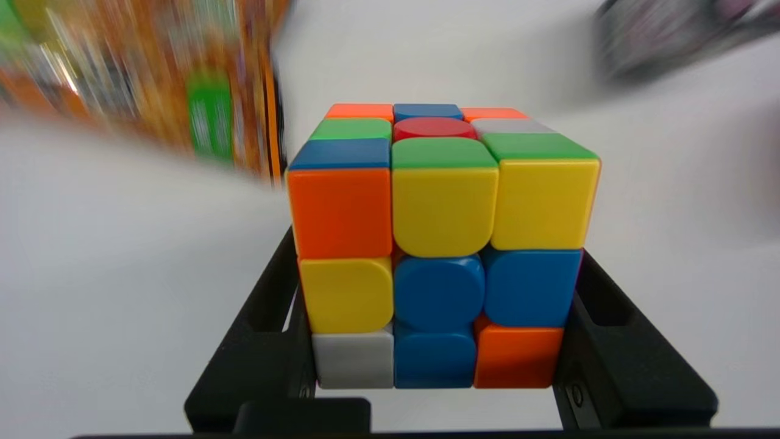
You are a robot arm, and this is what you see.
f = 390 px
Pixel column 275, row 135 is 2 cm above the tabletop.
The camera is 23 cm above the tabletop.
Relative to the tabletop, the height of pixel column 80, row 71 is 5 cm.
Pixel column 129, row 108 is 5 cm above the tabletop.
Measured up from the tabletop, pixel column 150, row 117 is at 4 cm.
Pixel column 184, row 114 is 4 cm above the tabletop.
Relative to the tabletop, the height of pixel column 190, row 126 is 4 cm.
